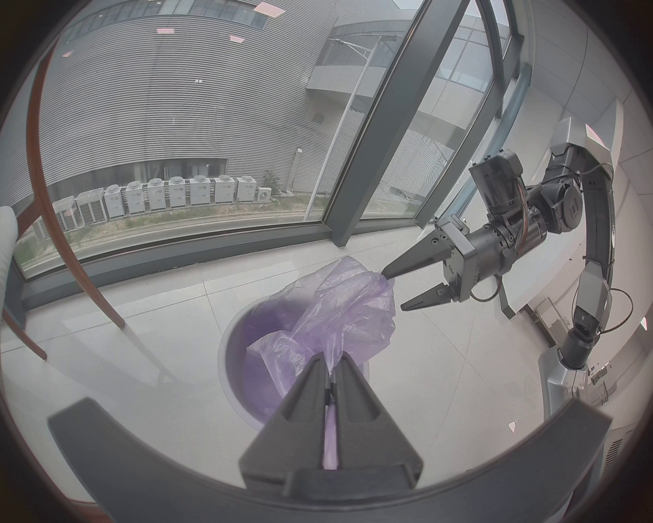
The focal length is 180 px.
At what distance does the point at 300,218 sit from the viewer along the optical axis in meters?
0.811

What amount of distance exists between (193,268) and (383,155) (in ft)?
2.606

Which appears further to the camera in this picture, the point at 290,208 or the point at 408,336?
the point at 290,208

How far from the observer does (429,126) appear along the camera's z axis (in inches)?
34.28

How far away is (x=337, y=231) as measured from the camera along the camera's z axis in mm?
865

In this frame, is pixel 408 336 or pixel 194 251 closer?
pixel 194 251

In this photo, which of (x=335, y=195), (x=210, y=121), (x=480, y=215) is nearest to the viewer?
(x=210, y=121)

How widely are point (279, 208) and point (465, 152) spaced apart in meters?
1.833

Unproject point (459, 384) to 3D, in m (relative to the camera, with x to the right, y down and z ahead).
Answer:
(0.562, 0.516, 0.537)

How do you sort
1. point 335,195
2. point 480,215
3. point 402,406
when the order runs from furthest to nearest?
1. point 480,215
2. point 335,195
3. point 402,406

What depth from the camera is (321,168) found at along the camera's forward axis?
68.3 cm

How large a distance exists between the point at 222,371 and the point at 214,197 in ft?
1.765

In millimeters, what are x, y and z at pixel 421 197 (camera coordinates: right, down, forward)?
(908, -617, 1508)

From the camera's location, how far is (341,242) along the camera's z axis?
34.55 inches

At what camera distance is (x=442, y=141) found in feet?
3.485

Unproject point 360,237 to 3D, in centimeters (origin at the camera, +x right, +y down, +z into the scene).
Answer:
(20.8, -14.8, 106.2)

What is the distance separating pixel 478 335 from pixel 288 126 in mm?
1428

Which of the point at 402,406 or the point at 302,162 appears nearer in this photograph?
the point at 402,406

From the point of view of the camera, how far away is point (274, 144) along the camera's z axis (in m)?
0.508

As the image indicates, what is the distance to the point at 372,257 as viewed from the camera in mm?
946

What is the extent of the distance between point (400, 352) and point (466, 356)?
45.4 cm

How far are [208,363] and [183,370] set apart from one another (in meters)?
0.063

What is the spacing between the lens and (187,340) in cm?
34.5
